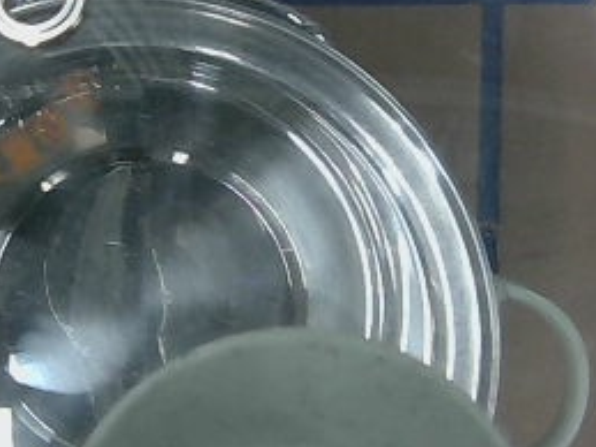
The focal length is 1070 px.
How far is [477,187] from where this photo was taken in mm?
487

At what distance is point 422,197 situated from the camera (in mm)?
321

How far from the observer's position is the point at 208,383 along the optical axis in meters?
0.148

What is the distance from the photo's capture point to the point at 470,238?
1.071 feet

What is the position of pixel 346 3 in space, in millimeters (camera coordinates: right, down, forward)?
(21, -97, 471)

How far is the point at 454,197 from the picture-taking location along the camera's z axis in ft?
1.062

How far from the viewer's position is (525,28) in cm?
47.4

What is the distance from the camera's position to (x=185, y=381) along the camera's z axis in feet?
0.488

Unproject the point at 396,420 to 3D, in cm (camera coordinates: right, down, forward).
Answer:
(1.4, 2.7, 15.0)

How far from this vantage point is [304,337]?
0.152 meters

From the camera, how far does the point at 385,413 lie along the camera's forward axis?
0.491ft
